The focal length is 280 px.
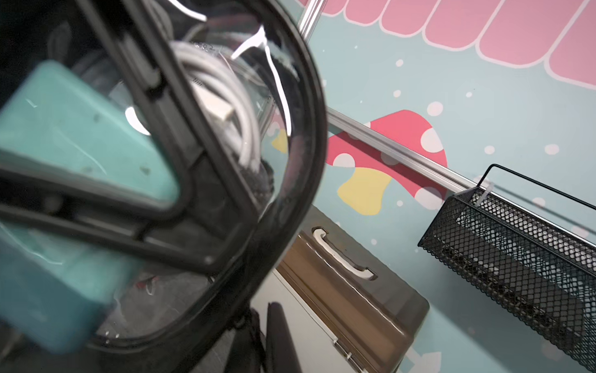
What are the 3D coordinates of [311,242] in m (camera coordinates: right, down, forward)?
(0.020, 0.096, 0.526)

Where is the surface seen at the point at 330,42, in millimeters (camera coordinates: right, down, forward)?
(83, -360, 745)

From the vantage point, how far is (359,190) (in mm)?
672

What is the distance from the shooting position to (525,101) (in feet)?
1.715

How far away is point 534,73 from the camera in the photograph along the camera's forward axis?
51.9 cm

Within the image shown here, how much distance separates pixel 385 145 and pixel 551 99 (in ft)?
0.832

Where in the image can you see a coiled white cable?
[224,105]

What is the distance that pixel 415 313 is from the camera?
0.488 meters

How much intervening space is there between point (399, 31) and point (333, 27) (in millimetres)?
177

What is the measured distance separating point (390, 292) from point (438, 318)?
0.134m

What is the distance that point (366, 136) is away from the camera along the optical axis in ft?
2.120

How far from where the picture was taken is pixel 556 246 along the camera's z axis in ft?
1.499

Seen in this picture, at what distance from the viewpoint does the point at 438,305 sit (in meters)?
0.569

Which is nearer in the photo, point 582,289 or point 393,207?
point 582,289

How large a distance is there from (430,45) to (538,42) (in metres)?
0.164

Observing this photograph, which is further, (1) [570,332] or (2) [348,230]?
(2) [348,230]

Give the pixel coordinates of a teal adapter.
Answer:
(63, 138)

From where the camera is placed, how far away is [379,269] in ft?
1.844

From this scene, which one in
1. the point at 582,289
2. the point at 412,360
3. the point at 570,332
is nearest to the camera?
the point at 570,332
